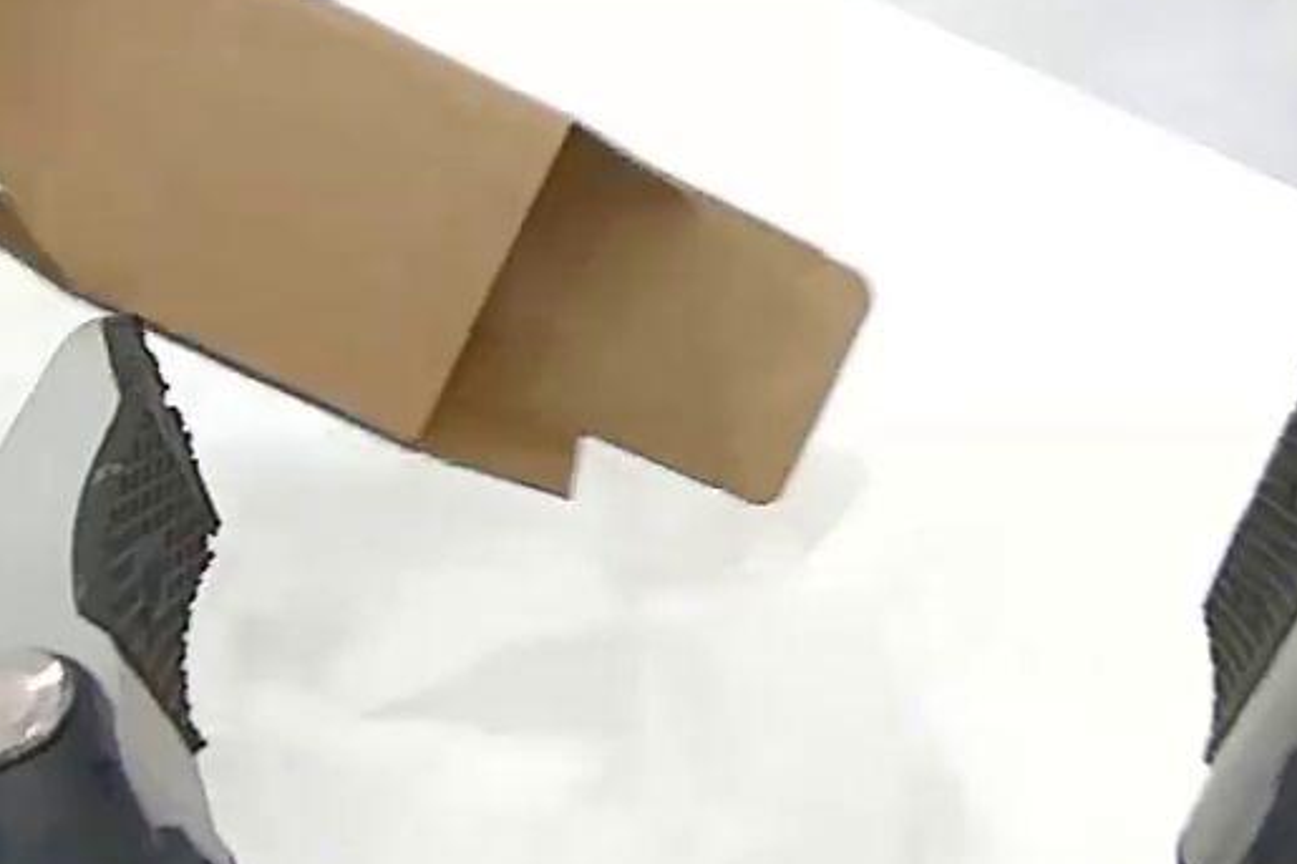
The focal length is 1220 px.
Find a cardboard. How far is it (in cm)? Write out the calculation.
Pixel: (210, 149)
Edges: (272, 382), (426, 48)
Apparent span = sqrt((426 - 272)**2 + (382 - 48)**2) = 368 px
Physical span ~ 8.1 cm
Depth = focal length * physical span / apparent span = 1220 * 8.1 / 368 = 26.9 cm
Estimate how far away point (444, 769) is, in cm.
36.8
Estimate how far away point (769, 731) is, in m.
0.366
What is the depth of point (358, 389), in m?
0.271
